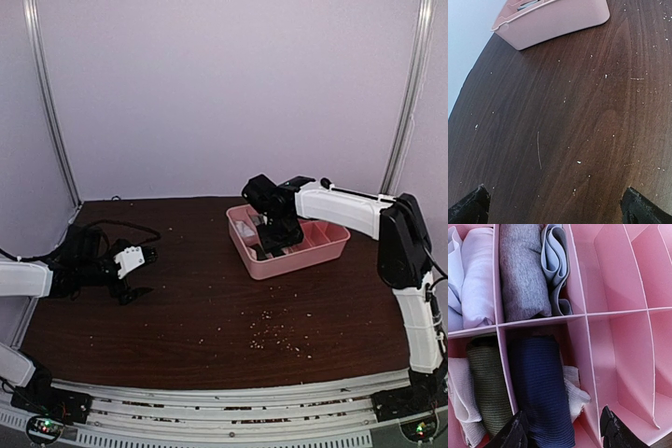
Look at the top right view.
Prompt: How far into the scene is the dark table @ x=587, y=115, counting from the camera?
Response: 208 millimetres

Prompt: What's the z-distance of the point at x=663, y=122 from the camera?
Response: 159 millimetres

Prompt: how far is the dark table @ x=587, y=115 from the point at x=459, y=68 in real life
Response: 422 millimetres

Prompt: Compare the depth of the point at x=490, y=118 and the point at x=618, y=126; which is closer to the camera?
Response: the point at x=618, y=126

Prompt: What's the depth of the point at x=520, y=50 in this frame?
Response: 342 millimetres

Prompt: is the point at x=459, y=68 nearer to camera compared to the point at x=662, y=59
Response: no

Prompt: From where this photo was taken, how far away is the point at x=474, y=136?
Response: 302 millimetres

Prompt: Any idea how far the point at x=474, y=136 is from the point at x=520, y=50?
Response: 214 millimetres

